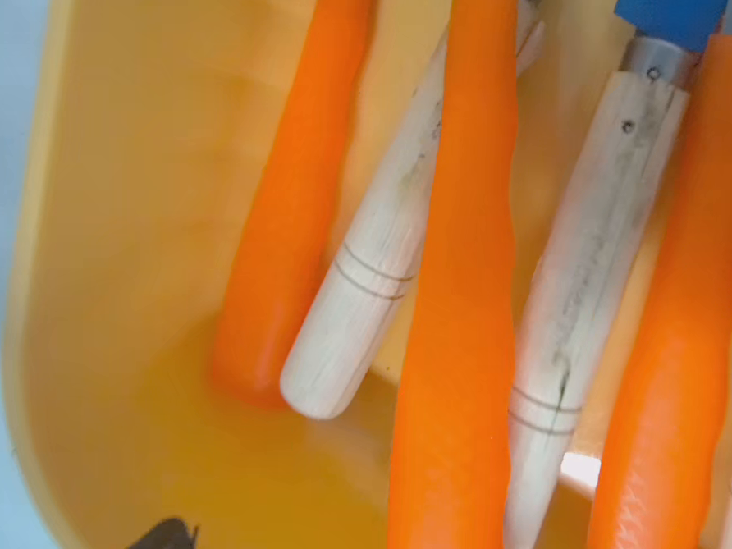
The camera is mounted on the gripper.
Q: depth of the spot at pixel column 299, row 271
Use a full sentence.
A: From where the picture was taken, the spot at pixel column 299, row 271 is about 7.2 in away.
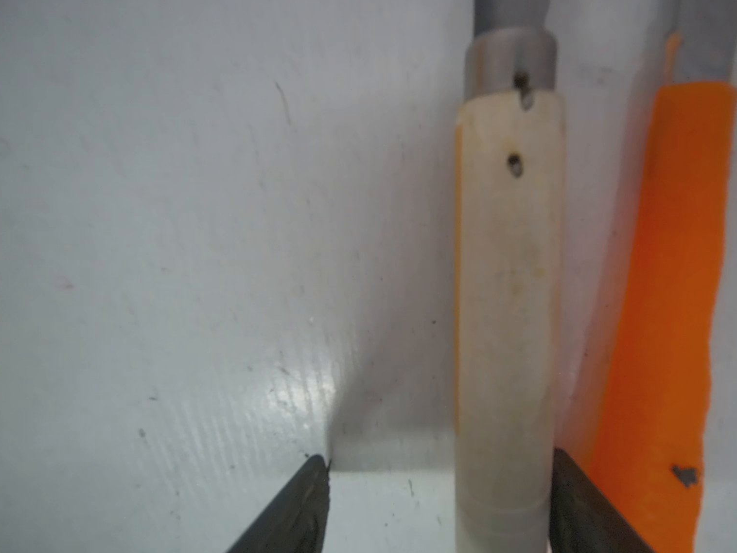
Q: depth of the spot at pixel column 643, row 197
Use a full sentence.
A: From where the picture was taken, the spot at pixel column 643, row 197 is about 2.6 in away.
